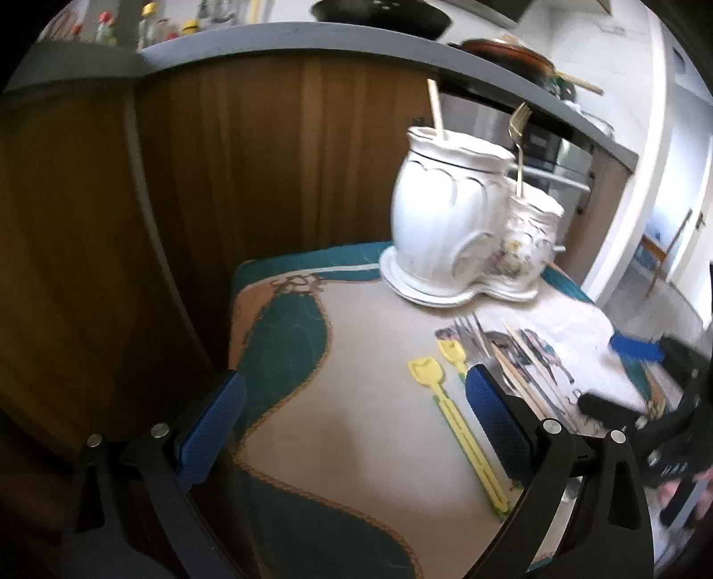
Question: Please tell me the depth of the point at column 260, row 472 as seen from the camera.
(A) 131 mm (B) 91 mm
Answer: (A) 131 mm

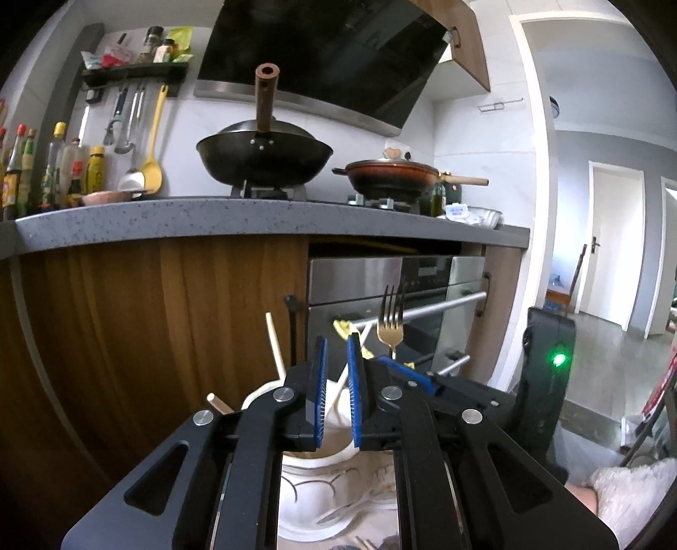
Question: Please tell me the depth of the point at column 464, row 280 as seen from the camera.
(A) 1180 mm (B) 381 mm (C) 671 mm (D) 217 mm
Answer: (C) 671 mm

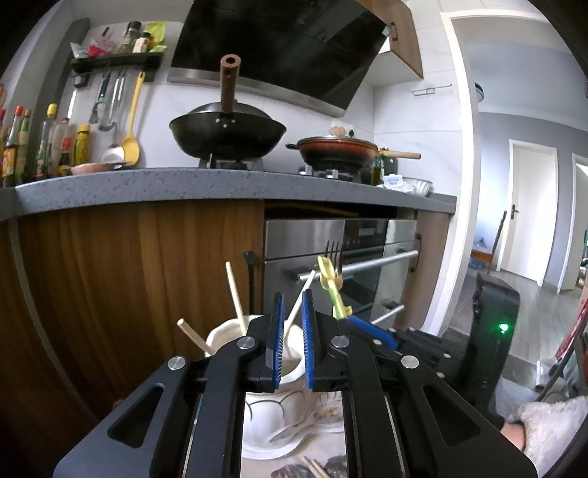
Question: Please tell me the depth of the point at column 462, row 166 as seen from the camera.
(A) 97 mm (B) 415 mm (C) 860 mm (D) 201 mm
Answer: (C) 860 mm

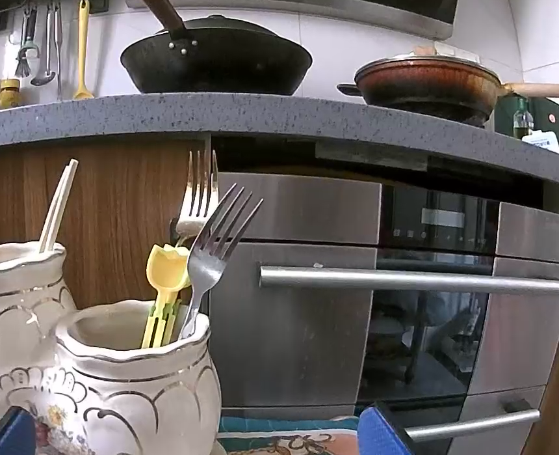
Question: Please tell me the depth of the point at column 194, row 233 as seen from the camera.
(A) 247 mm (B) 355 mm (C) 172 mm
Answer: (A) 247 mm

